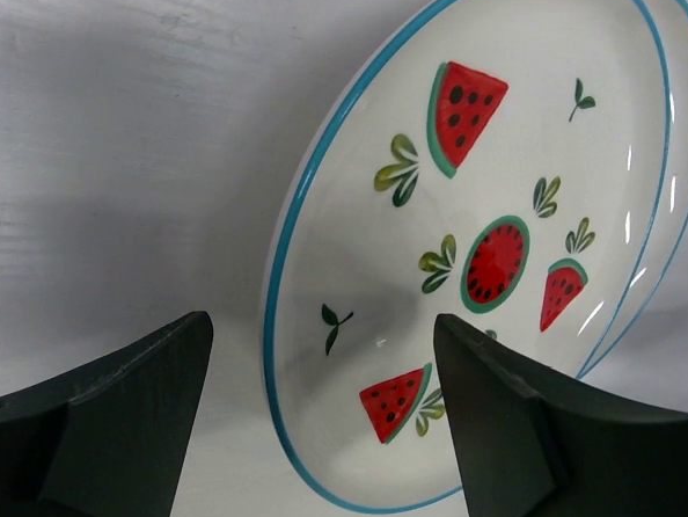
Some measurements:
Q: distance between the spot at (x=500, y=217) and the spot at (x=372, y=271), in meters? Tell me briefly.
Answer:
0.06 m or so.
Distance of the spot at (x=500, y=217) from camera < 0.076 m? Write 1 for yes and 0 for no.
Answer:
0
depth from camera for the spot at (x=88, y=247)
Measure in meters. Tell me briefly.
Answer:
Close to 0.13 m.
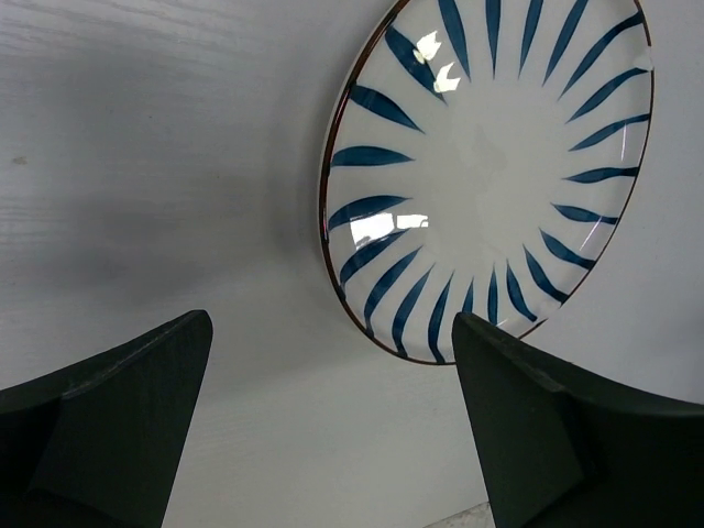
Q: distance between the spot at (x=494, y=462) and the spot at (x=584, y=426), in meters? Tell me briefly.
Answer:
0.05 m or so.
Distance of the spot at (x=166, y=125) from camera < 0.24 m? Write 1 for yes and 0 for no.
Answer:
1
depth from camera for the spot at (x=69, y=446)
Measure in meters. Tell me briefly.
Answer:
Close to 0.07 m.
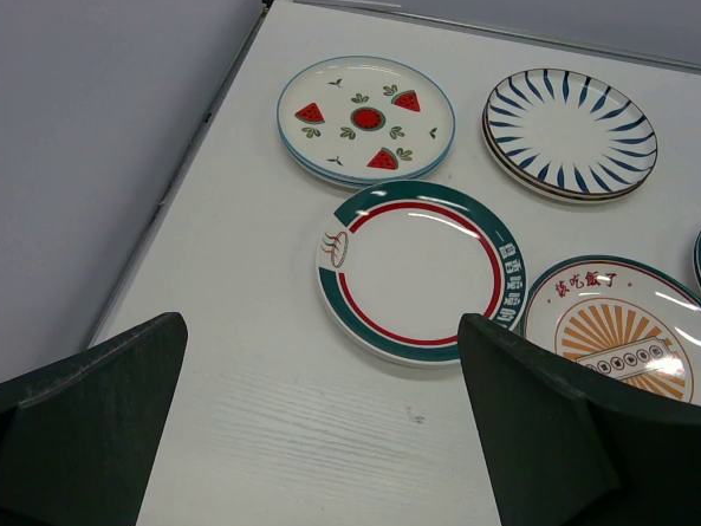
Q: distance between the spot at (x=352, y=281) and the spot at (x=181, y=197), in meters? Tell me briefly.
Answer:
0.21 m or so.
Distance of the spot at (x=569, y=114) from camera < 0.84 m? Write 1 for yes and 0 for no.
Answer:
1
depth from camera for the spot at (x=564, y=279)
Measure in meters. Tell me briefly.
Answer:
Close to 0.45 m.
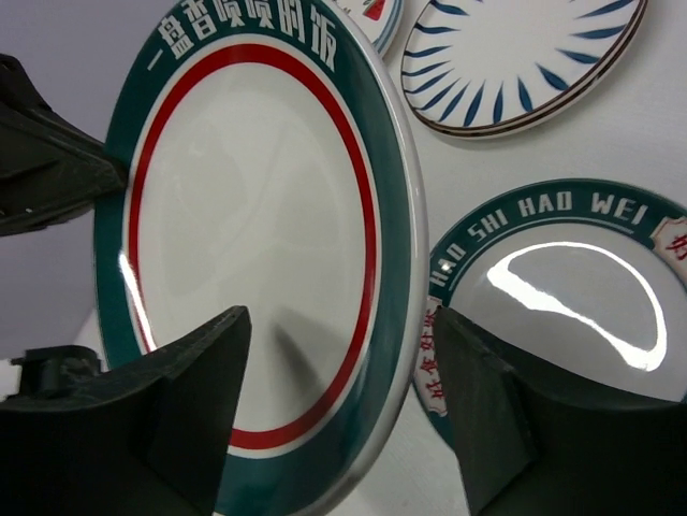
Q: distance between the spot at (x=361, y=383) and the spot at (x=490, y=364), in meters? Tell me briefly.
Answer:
0.04 m or so.
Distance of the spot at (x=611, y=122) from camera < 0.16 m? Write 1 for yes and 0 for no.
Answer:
0
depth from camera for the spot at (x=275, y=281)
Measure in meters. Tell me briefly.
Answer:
Close to 0.16 m.
